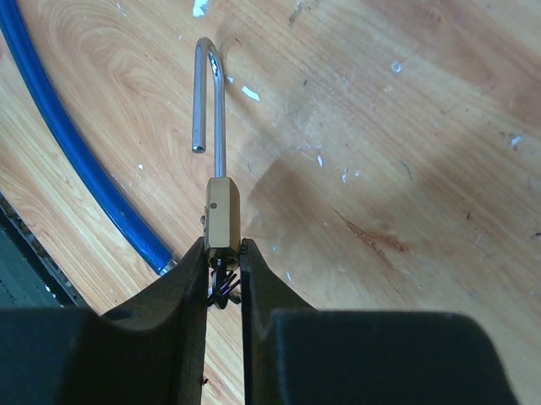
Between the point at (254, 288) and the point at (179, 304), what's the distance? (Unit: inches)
0.8
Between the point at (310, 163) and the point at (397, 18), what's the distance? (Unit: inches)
2.1
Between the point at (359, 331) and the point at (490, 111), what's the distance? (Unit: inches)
3.9
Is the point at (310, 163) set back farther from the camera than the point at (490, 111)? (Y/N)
Y
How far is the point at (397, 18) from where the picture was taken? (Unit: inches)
4.4
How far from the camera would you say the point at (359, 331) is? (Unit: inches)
1.3
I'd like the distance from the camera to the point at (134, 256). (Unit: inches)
8.4
